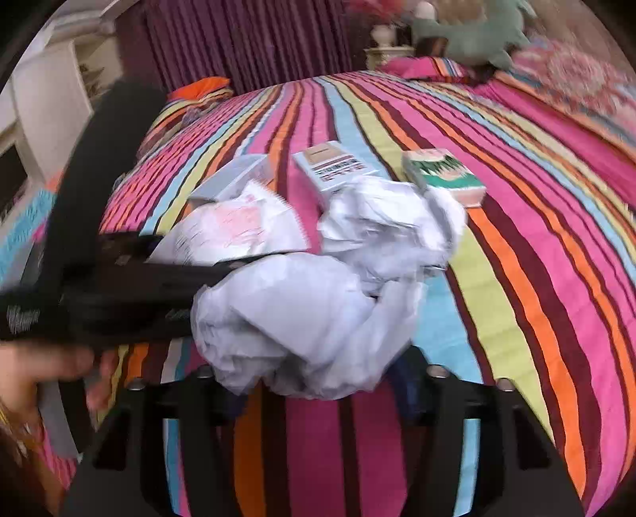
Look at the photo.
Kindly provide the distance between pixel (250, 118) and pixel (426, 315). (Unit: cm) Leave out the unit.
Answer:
60.2
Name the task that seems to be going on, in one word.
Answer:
Tidying
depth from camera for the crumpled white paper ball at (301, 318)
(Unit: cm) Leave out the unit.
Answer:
7.4
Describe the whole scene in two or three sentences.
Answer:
A hand-held gripper with black jaws is positioned over a bed with a brightly striped, multicoloured cover. Crumpled white pieces and a few small boxes are gathered in front of it. Pillows, a greenish stuffed toy and a purple curtain are visible in the background.
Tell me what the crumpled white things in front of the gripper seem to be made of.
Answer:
They seem to be made of thin paper.
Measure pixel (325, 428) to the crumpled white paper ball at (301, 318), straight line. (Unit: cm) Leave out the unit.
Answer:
6.9
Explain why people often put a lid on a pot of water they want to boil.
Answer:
A lid traps heat and steam, so the water boils faster and uses less energy.
